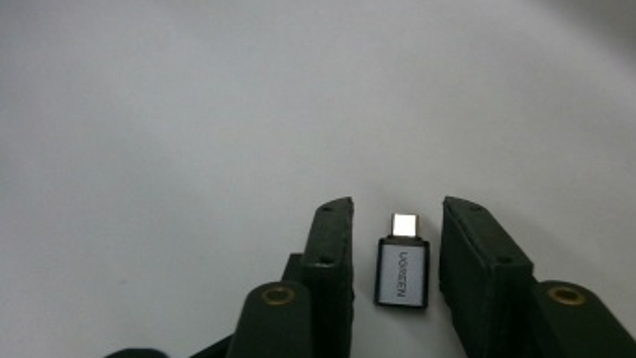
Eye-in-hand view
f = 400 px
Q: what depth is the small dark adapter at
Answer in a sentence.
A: The camera is 112 mm from the small dark adapter.
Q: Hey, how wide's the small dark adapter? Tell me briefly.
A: Just about 13 mm.
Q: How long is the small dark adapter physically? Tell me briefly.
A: About 26 mm.
